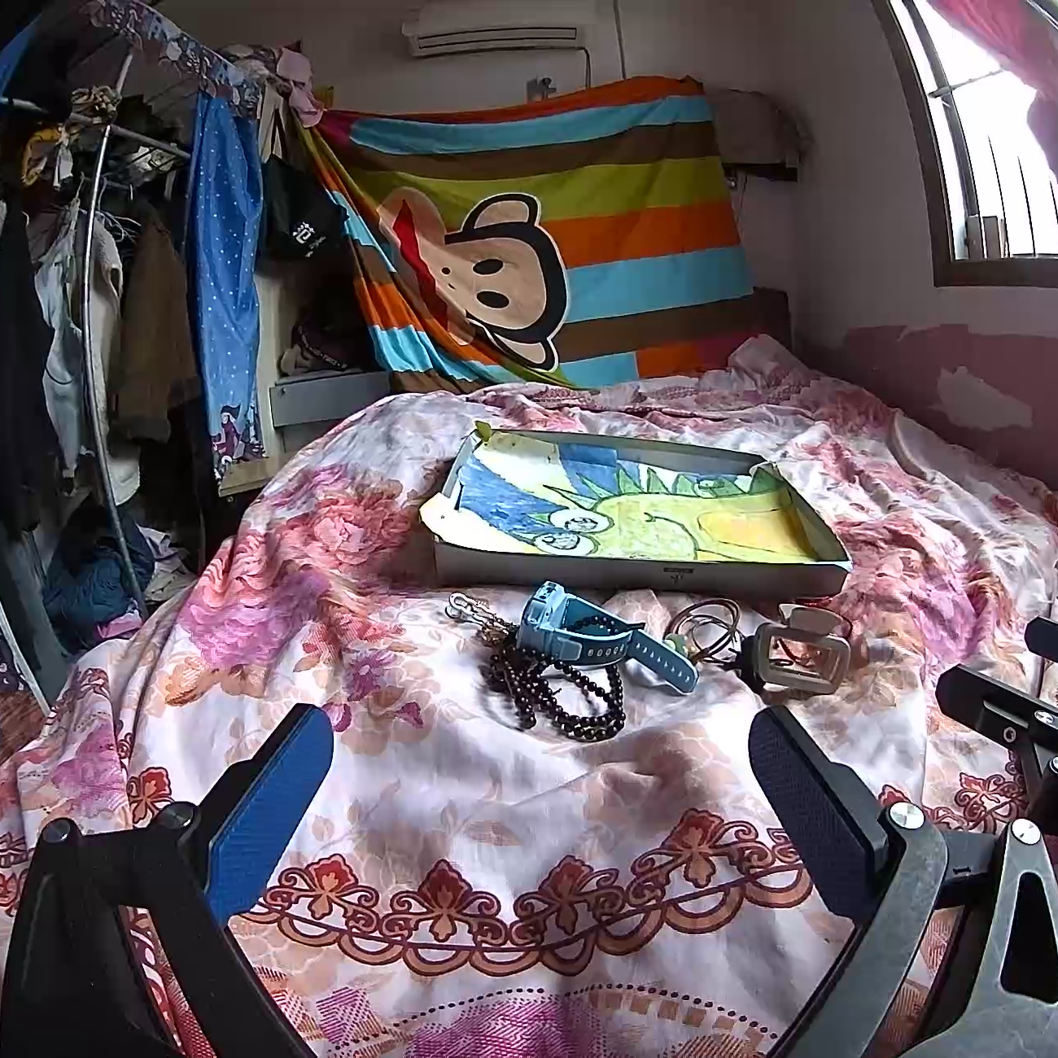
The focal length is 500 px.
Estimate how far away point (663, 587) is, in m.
0.38
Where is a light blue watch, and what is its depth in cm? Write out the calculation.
Position in the image: (556, 611)
Opposite edges: (524, 610), (696, 673)
Apparent span = √((696 - 524)² + (673 - 610)²) = 183 px
True span ≈ 10.9 cm
Distance = focal length × true span / apparent span = 500 × 10.9 / 183 = 29.8 cm
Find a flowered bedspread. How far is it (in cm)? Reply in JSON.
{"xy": [478, 887], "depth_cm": 16.1}
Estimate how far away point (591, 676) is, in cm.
29.4
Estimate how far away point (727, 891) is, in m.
0.12
